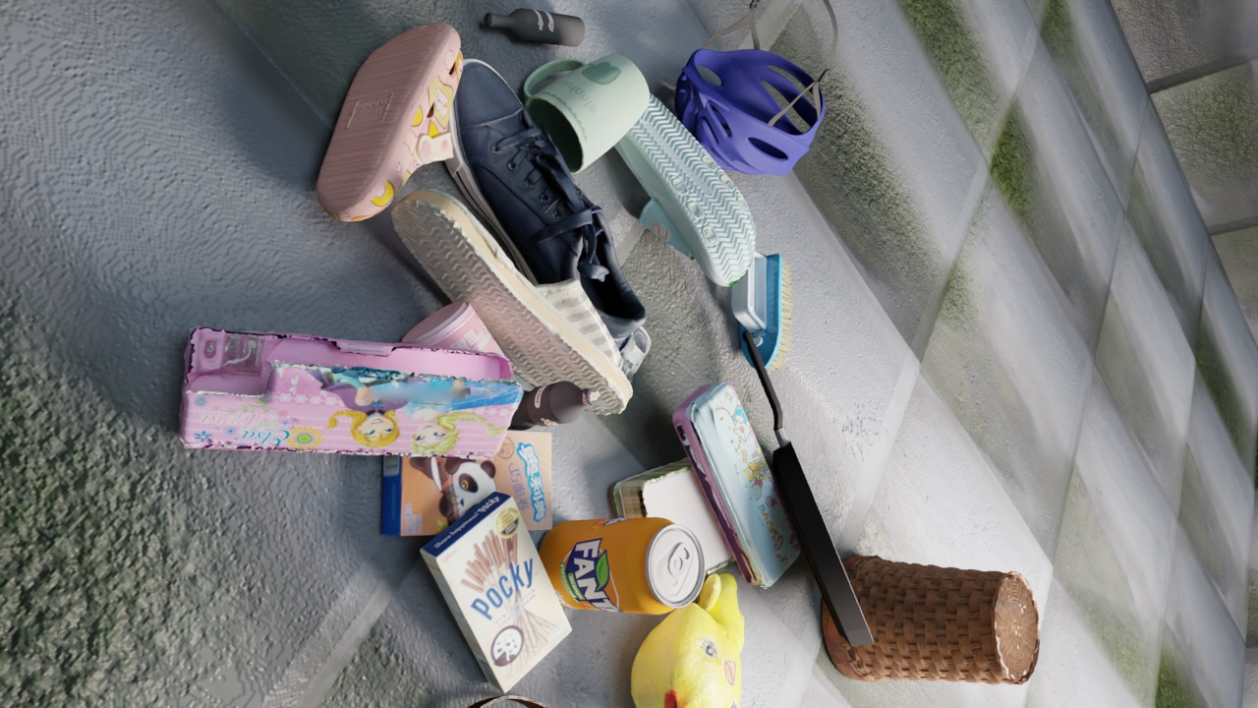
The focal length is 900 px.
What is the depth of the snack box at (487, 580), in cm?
73.9
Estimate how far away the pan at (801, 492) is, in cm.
98.2
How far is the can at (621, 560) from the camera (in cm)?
78.1
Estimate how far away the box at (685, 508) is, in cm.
93.1
